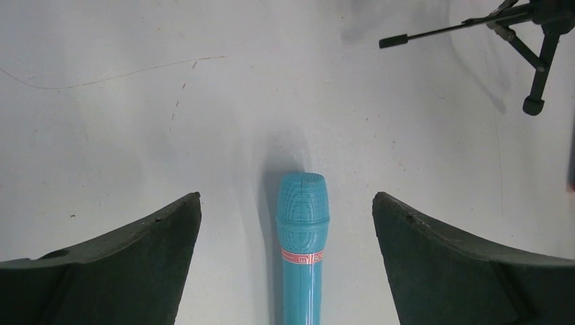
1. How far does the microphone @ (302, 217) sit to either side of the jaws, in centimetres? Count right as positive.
+1.2
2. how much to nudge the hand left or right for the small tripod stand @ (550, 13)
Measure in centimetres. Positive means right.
+19.7
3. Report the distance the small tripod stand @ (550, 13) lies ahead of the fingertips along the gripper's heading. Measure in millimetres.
144
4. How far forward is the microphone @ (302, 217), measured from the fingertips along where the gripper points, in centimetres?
3.2
